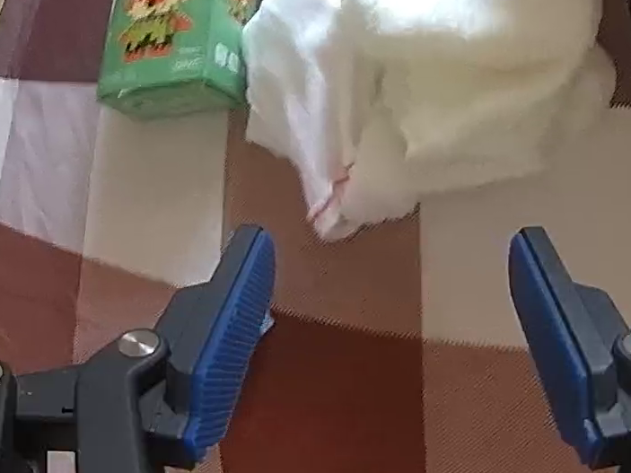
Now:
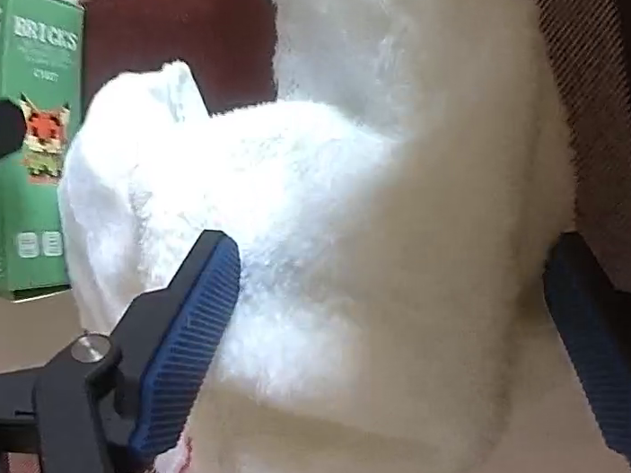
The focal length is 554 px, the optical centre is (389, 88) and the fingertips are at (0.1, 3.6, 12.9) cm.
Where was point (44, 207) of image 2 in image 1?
[233, 38]
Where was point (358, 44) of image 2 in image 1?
out of view
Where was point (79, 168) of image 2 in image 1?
out of view
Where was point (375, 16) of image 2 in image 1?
out of view
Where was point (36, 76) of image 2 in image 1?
out of view
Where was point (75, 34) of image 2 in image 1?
out of view
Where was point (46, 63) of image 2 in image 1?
out of view
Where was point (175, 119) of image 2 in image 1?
out of view
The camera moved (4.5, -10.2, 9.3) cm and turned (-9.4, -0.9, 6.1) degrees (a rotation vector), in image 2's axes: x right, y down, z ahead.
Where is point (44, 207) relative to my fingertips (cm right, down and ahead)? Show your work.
In image 1: (233, 38)
Lens distortion: too large to triangulate
Estimated depth ≈ 16.5 cm
Right of the camera ≈ -12.2 cm
Down from the camera ≈ 4.2 cm
Offset = (right, down, depth) − fingertips = (-12.2, 4.2, 16.5) − (0.1, 3.6, 12.9) = (-12.3, 0.6, 3.6) cm
If I closed now, would that point be between the fingertips? no
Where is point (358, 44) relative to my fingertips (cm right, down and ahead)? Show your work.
In image 1: out of view, so can't triangulate
Estimated depth ≈ 13.8 cm
Right of the camera = (x − centre x) × depth / focal length = (358 − 389) × 13.8 / 554 = -0.8 cm
Down from the camera = (y − centre y) × depth / focal length = (44 − 88) × 13.8 / 554 = -1.1 cm
Offset = (right, down, depth) − fingertips = (-0.8, -1.1, 13.8) − (0.1, 3.6, 12.9) = (-0.9, -4.7, 0.9) cm
If I closed now, would that point be between the fingertips? no
